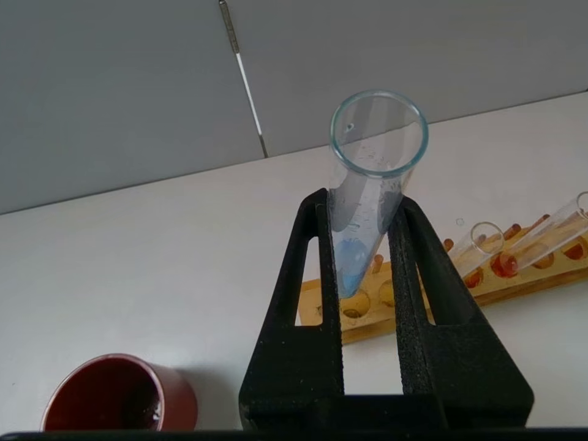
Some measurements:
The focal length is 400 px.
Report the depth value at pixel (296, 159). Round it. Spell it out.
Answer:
Forty-six centimetres.
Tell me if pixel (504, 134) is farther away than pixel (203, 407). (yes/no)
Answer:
Yes.
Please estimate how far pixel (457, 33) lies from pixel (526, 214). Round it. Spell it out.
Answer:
Twenty centimetres.
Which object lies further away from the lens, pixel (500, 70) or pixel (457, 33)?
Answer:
Pixel (500, 70).
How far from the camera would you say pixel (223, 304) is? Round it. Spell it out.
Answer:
Forty centimetres.
